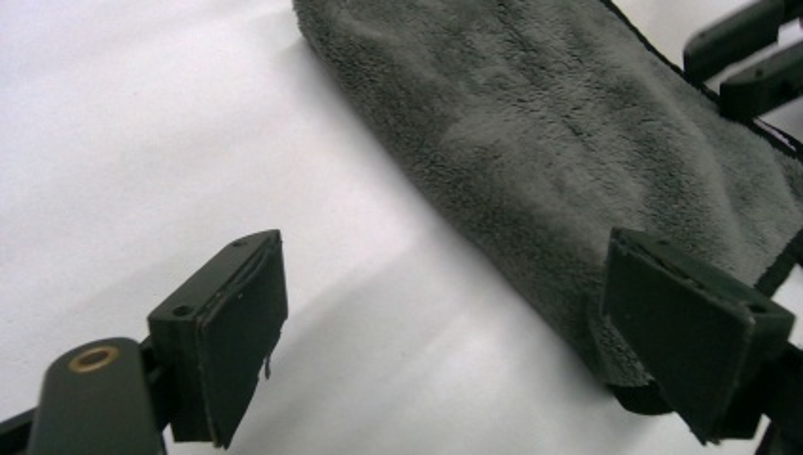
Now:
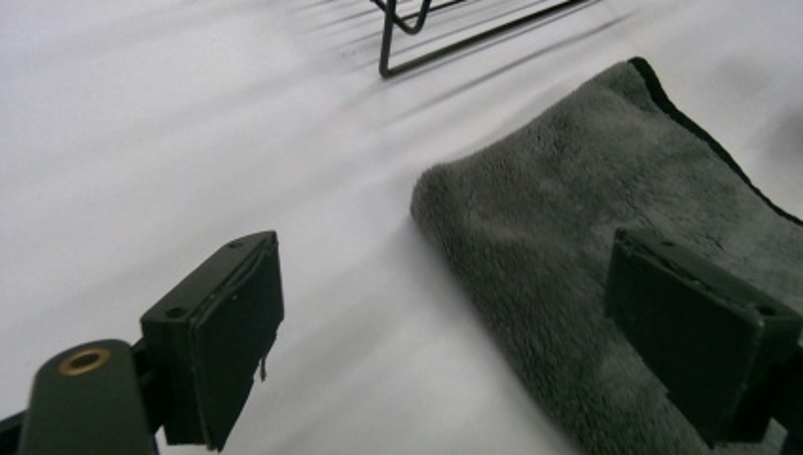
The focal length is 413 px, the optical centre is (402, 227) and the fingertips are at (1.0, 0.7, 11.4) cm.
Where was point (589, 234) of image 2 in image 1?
[460, 37]
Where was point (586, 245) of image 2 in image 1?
[458, 49]
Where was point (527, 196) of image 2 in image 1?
[403, 6]
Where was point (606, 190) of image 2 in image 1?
[481, 7]
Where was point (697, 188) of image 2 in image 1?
[569, 16]
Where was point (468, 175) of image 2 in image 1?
out of view
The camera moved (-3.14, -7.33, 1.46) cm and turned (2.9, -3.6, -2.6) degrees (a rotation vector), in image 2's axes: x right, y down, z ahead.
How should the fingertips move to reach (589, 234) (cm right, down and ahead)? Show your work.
Same point in image 1: (460, 37)
Lens distortion: small
Without the rotation = (460, 37) rotated by (-2.9, 3.6, 2.6) degrees = (493, 63)
Disparity in y = 63 - 234 = -171 px
Pixels from centre = 63 - 227 = -164 px
Depth = (focal length × move down - pixels from centre × move ahead) / disparity = (413 × (-7.33) - (-164) × 1.46) / (-171) = (-3027.29 - (-239.44)) / (-171) = -2787.85 / (-171) = 16.3 cm
Right of the camera = (x - centre x) × depth / focal length = (589 - 402) × 16.3 / 413 = 7.4 cm
Down from the camera = (y - centre y) × depth / focal length = (234 - 227) × 16.3 / 413 = 0.3 cm
From the fingertips = (right, down, depth) - fingertips = (7.4, 0.3, 16.3) - (1.0, 0.7, 11.4) = (6.4, -0.4, 4.9) cm
Between the fingers? no
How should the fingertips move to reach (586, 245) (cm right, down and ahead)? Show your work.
Same point in image 1: (458, 49)
Lens distortion: small
Without the rotation = (458, 49) rotated by (-2.9, 3.6, 2.6) degrees = (491, 75)
Disparity in y = 75 - 245 = -170 px
Pixels from centre = 75 - 227 = -152 px
Depth = (focal length × move down - pixels from centre × move ahead) / disparity = (413 × (-7.33) - (-152) × 1.46) / (-170) = (-3027.29 - (-221.92)) / (-170) = -2805.37 / (-170) = 16.5 cm
Right of the camera = (x - centre x) × depth / focal length = (586 - 402) × 16.5 / 413 = 7.4 cm
Down from the camera = (y - centre y) × depth / focal length = (245 - 227) × 16.5 / 413 = 0.7 cm
From the fingertips = (right, down, depth) - fingertips = (7.4, 0.7, 16.5) - (1.0, 0.7, 11.4) = (6.4, 0.0, 5.1) cm
Between the fingers? no
